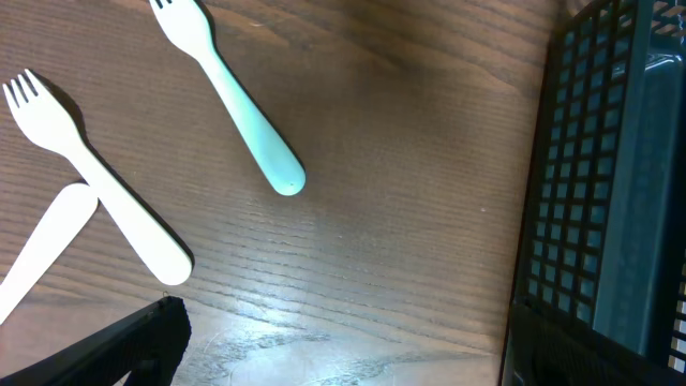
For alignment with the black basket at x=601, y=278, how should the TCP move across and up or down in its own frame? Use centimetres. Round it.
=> 12 centimetres to the right / 3 centimetres down
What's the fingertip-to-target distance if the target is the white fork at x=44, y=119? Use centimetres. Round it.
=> 22 centimetres
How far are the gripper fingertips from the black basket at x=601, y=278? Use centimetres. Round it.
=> 14 centimetres
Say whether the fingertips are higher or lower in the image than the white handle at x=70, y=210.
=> lower
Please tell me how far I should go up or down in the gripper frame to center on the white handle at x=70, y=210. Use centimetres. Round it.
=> 3 centimetres down
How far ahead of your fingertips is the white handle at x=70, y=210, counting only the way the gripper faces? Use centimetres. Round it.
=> 11 centimetres
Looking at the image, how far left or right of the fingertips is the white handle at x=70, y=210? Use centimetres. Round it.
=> 17 centimetres to the left
